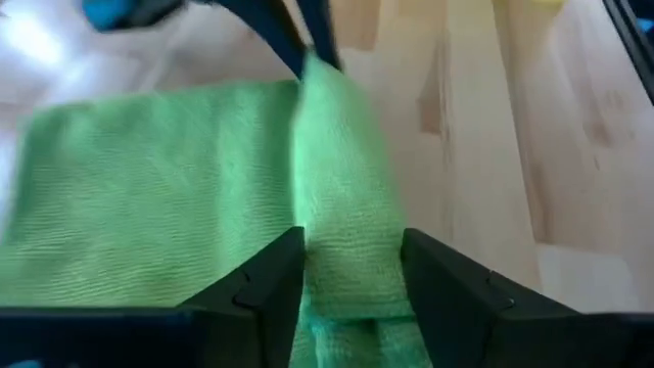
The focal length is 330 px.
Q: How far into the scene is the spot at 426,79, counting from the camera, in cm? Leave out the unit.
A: 21
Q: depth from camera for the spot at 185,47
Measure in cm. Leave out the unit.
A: 21
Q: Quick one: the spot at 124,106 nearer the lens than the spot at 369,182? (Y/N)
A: N
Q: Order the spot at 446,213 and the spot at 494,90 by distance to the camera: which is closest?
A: spot at 446,213
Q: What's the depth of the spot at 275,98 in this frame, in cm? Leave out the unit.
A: 18
